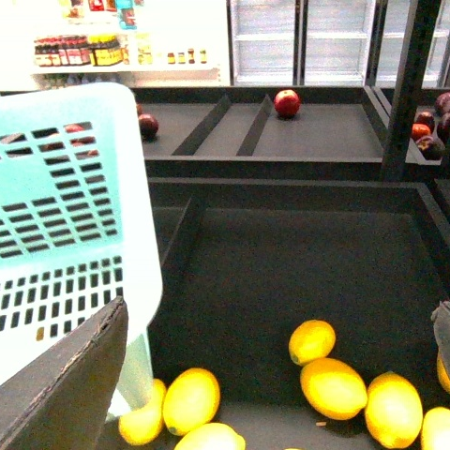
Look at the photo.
**Question:** how far is the hand from the lemons @ (334, 386) at the finger tips
(Unit: centimetres)
**Answer:** 40 centimetres from the fingertips.

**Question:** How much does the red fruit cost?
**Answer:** Can't tell from the photo.

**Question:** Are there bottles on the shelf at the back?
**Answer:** Yes, there are.

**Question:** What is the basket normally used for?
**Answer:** It is used for holding and carrying items such as shopping.

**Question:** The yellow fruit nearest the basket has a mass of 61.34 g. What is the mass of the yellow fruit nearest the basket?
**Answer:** 61.34 g

